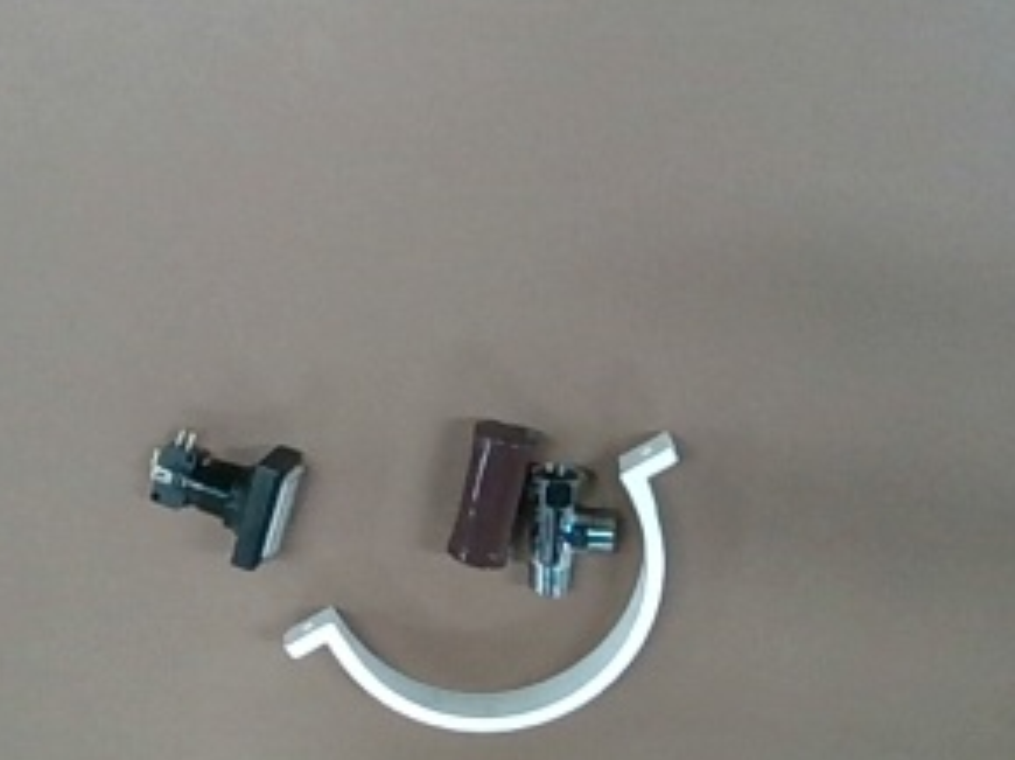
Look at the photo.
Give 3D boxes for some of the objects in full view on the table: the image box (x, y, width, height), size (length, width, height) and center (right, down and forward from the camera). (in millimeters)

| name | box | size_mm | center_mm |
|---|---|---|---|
| brown plastic block | [448, 420, 94, 147] | [60, 29, 25] | [-7, 49, 609] |
| black metal connector | [150, 431, 154, 140] | [64, 51, 27] | [-126, 54, 605] |
| white curved plastic strip | [284, 431, 395, 304] | [195, 95, 24] | [6, 109, 625] |

